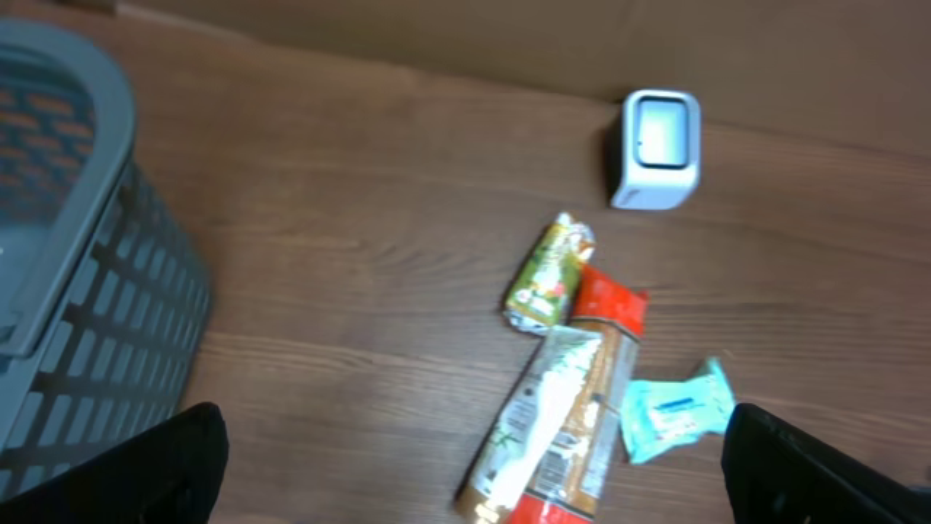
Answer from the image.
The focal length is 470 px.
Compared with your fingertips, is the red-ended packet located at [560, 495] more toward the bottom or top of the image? bottom
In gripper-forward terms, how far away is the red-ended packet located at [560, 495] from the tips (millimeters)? ~222 millimeters
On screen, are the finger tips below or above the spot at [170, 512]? above
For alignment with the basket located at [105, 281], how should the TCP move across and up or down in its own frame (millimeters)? 210 millimeters left and 57 millimeters down
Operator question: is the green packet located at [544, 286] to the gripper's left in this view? no
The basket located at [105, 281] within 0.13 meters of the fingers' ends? no
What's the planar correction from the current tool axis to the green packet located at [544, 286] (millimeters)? 81 millimeters right and 168 millimeters down
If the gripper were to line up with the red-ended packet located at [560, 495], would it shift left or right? right
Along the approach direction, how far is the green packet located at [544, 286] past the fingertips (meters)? ~0.366 meters
